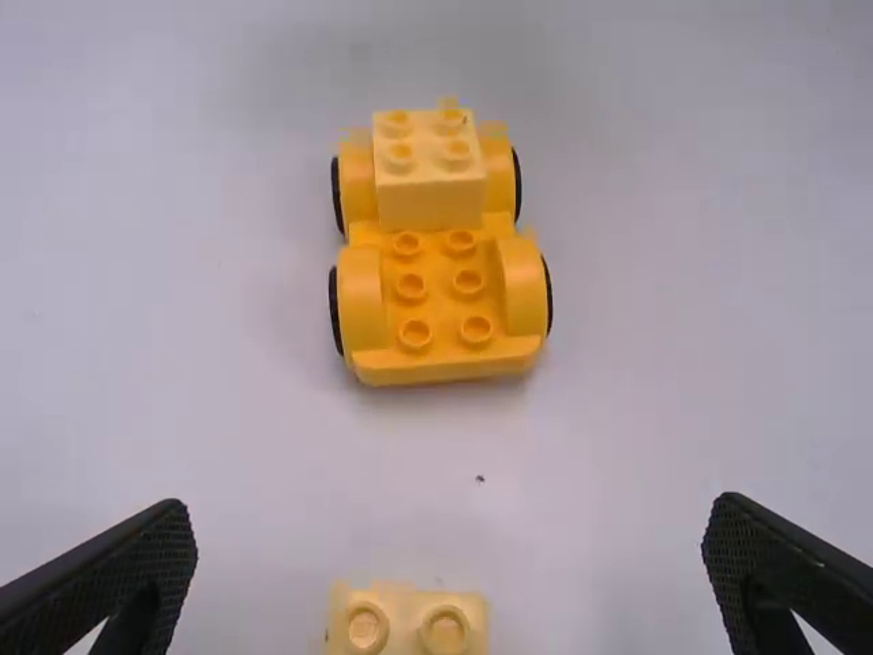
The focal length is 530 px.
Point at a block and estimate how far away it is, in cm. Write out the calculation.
Pixel: (383, 620)
Opposite edges: (329, 618), (487, 618)
Span in pixels = 487 - 329 = 158 px
True span ≈ 3.2 cm
Distance from the camera = focal length × true span / span in pixels = 530 × 3.2 / 158 = 10.7 cm
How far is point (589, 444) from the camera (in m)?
0.148
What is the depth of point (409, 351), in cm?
13.8
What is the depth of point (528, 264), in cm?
14.2
